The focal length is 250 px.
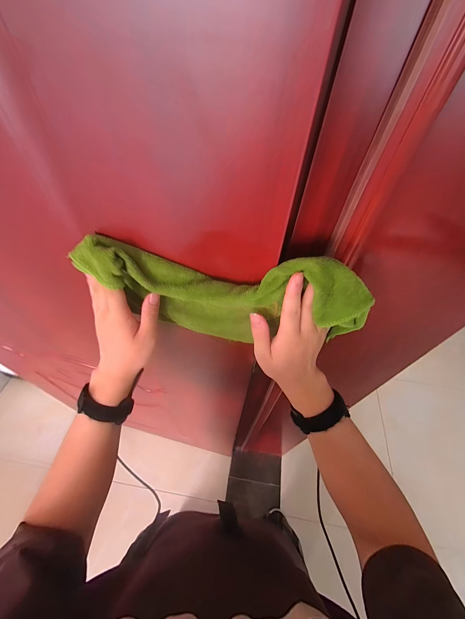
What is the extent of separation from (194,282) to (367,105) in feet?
0.65

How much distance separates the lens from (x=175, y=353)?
1.09m

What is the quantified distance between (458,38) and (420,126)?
0.04 meters

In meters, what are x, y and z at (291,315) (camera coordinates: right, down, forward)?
(0.061, 0.006, 0.260)

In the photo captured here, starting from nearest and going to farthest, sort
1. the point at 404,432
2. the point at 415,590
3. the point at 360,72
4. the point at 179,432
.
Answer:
the point at 360,72
the point at 415,590
the point at 179,432
the point at 404,432

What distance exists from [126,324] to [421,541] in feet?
1.39

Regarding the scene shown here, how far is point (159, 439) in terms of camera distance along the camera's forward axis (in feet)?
4.22

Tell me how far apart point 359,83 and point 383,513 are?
43.8 cm

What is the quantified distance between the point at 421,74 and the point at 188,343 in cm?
103.3

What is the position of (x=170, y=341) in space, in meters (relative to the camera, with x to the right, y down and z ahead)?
(-0.263, 0.135, 1.069)

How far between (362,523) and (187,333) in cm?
86.6

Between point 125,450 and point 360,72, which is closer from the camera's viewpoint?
point 360,72

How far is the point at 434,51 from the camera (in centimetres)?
15.0

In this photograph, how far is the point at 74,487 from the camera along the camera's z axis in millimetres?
311

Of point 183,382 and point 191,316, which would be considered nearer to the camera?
point 191,316

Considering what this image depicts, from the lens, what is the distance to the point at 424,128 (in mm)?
180

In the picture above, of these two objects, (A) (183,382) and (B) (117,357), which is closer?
(B) (117,357)

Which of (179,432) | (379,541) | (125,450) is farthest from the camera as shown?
(125,450)

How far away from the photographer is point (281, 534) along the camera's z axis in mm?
574

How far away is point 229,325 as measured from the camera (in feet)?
1.08

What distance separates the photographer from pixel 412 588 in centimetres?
24.9

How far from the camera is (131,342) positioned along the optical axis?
0.976 feet

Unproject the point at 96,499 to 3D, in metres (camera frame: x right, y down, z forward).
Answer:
(-0.178, 0.248, 0.332)
